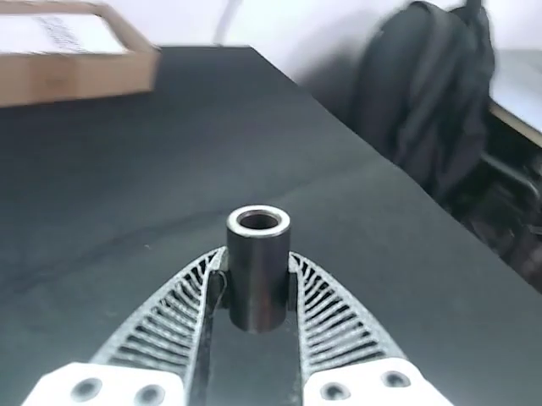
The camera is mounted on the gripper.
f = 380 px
the dark sleeve at [259, 287] camera distance - 11.7 cm.
depth of the spot at [100, 385] - 7.3 cm.
closer to camera (the spot at [114, 108] vs the spot at [231, 299]) - The spot at [231, 299].
the spot at [498, 41] depth estimate - 134.8 cm.
more distant of the spot at [254, 238] / the spot at [226, 95] - The spot at [226, 95].
spatial distance the dark sleeve at [259, 287] to the spot at [114, 108] - 35.7 cm.
